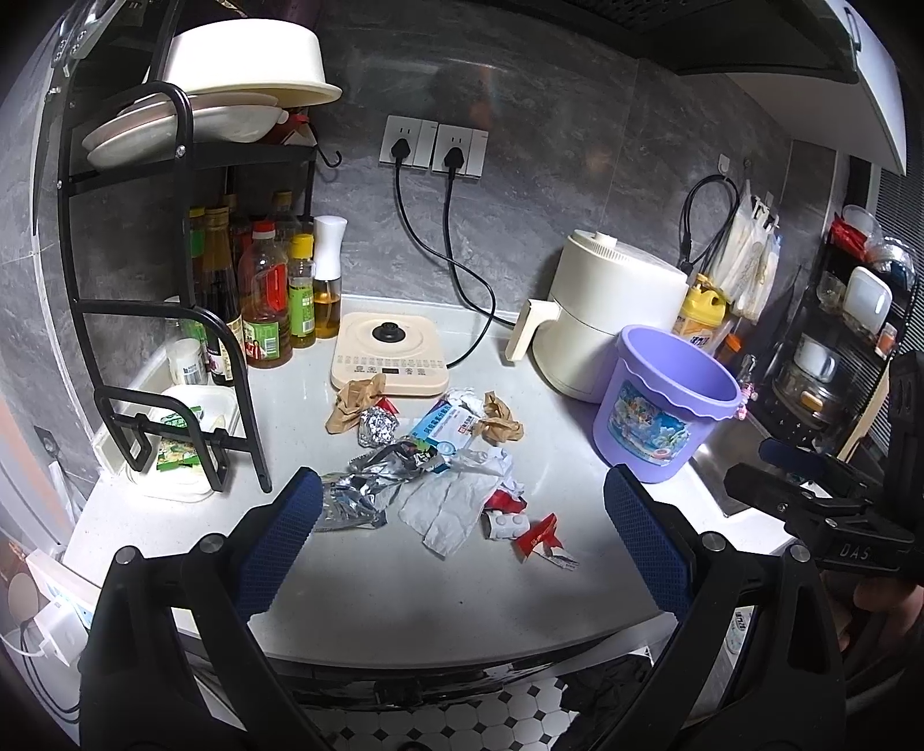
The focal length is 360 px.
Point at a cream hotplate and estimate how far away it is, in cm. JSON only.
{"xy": [389, 352], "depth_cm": 54.7}
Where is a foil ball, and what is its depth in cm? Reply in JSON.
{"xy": [376, 424], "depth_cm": 40.1}
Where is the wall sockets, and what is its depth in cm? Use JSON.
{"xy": [433, 147], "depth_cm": 51.2}
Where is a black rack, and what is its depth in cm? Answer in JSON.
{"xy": [185, 274], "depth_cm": 19.0}
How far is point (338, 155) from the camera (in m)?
0.48
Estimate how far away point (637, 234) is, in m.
0.65
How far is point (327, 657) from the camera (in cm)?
20.0
